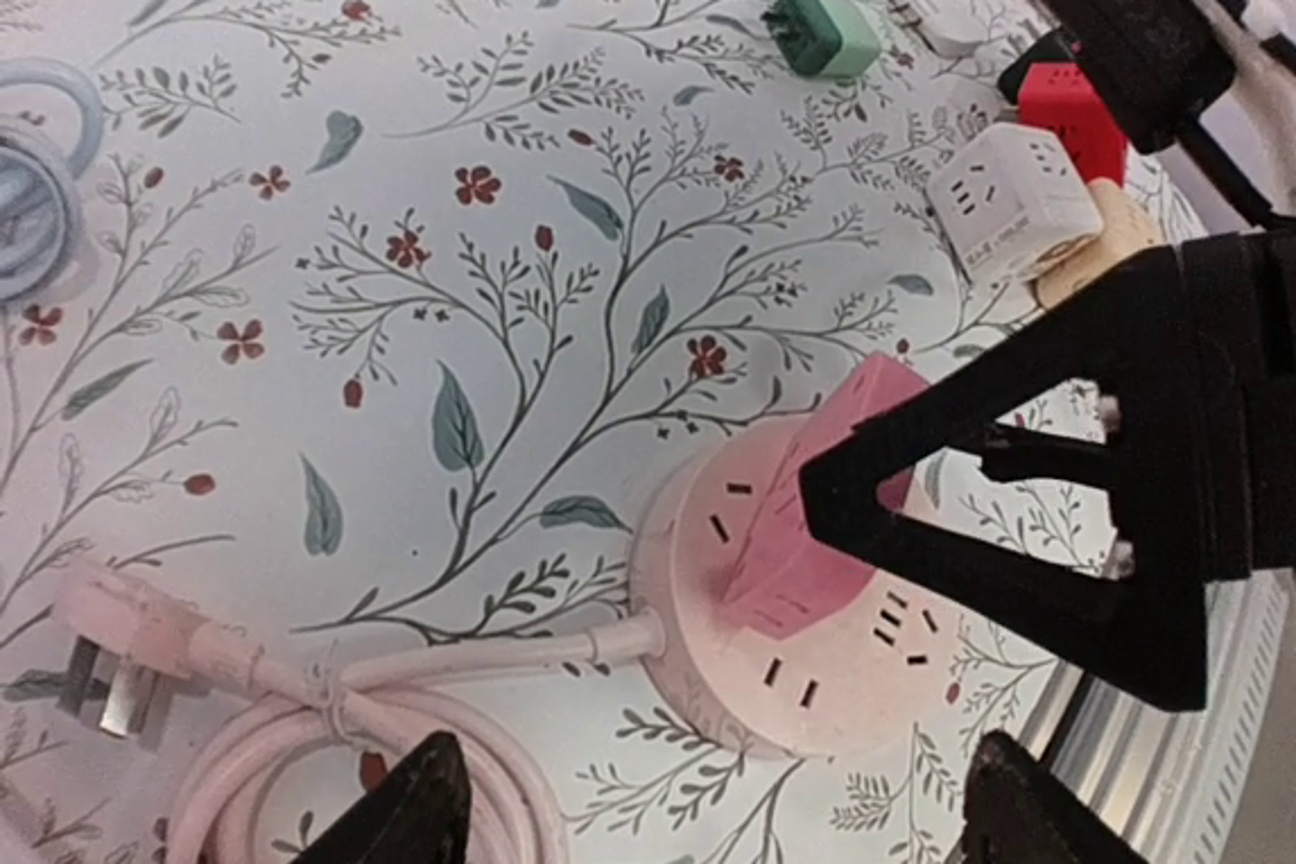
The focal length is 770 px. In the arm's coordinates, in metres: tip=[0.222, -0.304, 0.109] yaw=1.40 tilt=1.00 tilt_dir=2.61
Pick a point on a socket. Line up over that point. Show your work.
Socket: pixel (837, 688)
Spot straight below the gripper: (518, 757)
Gap right in the picture ~ 0.079 m
Gap up in the picture ~ 0.021 m
Picture right, in the arm's axes = (cos(yaw), sin(yaw)) = (cos(1.40), sin(1.40)) = (0.170, 0.985)
Picture up, in the arm's axes = (-sin(yaw), cos(yaw)) = (-0.985, 0.170)
Move = gap right * picture right + gap up * picture up = 0.079 * (0.170, 0.985) + 0.021 * (-0.985, 0.170) = (-0.007, 0.081) m
Goal = tip + move = (0.222, -0.304) + (-0.007, 0.081) = (0.215, -0.223) m
Distance to move = sqrt((-0.007)**2 + 0.081**2) = 0.081 m
Already lined up (within 0.02 m)? 0.081 >= 0.02, so no
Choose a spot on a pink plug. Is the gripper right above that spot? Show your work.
Pink plug: pixel (792, 584)
Spot straight below the gripper: (518, 757)
Gap right in the picture ~ 0.045 m
Gap up in the picture ~ 0.041 m
Picture right, in the arm's axes = (cos(yaw), sin(yaw)) = (cos(1.40), sin(1.40)) = (0.170, 0.985)
Picture up, in the arm's axes = (-sin(yaw), cos(yaw)) = (-0.985, 0.170)
Move = gap right * picture right + gap up * picture up = 0.045 * (0.170, 0.985) + 0.041 * (-0.985, 0.170) = (-0.033, 0.051) m
Goal = tip + move = (0.222, -0.304) + (-0.033, 0.051) = (0.189, -0.253) m
Distance to move = sqrt((-0.033)**2 + 0.051**2) = 0.061 m
Lined up (within 0.02 m)? 0.061 >= 0.02, so no
